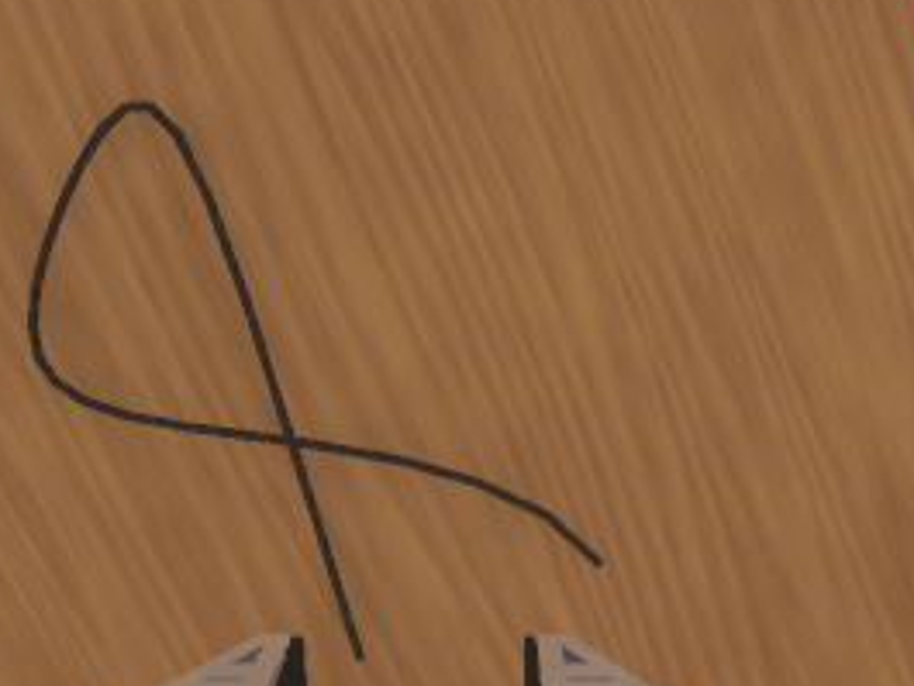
Is the target, the spot at column 36, row 405, left or right of where the fingers are? Answer in a sentence.
The answer is left.
Robot, how far forward along the gripper's axis is the spot at column 36, row 405 from your fingertips? [inches] Round it. Tell me briefly.
6 in.
